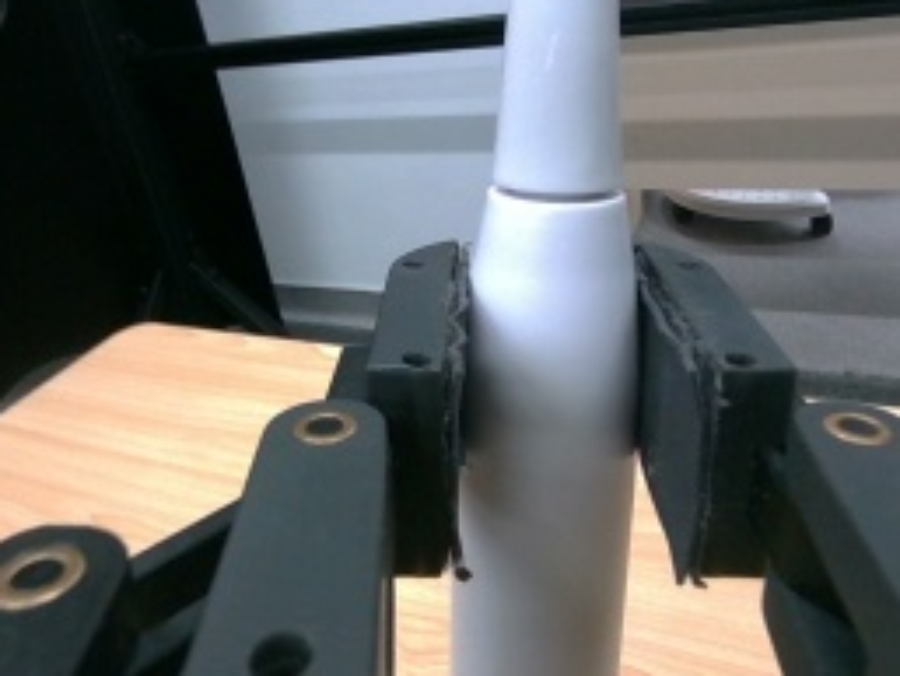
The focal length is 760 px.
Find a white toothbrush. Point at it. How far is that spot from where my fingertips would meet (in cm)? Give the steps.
Where the fingertips would meet: at (538, 303), depth ~ 11.2 cm
White toothbrush: at (551, 274), depth ~ 8.9 cm
Forward = object depth - fingertip depth = 8.9 - 11.2 = -2.3 cm
Right of the fingertips ~ 0.0 cm
Down from the fingertips ~ -0.5 cm
Distance = sqrt(forward**2 + right**2 + down**2) = sqrt((-2.3)**2 + 0.0**2 + (-0.5)**2) = 2.4 cm
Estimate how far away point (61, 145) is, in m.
1.44
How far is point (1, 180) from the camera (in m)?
1.34
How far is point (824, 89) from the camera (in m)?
1.16
